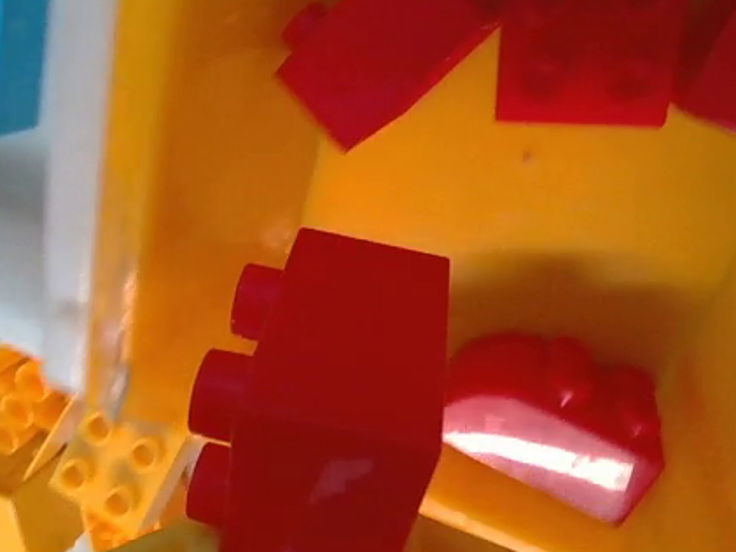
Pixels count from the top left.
Which one is more distant from the lens: the spot at [333, 465] or the spot at [663, 304]? the spot at [663, 304]
Which one is more distant from the lens: the spot at [9, 505] or the held red brick at [326, 421]? the spot at [9, 505]
Which one is more distant from the lens: the spot at [605, 446] or the spot at [215, 435]? the spot at [605, 446]
Which one is more distant from the lens: the spot at [112, 243] or the spot at [614, 439]? the spot at [614, 439]
what's the real distance the held red brick at [326, 421] to the spot at [112, 243] ~2.4 inches
How far are the spot at [614, 439] and the spot at [663, 304] from each other? ~1.5 inches
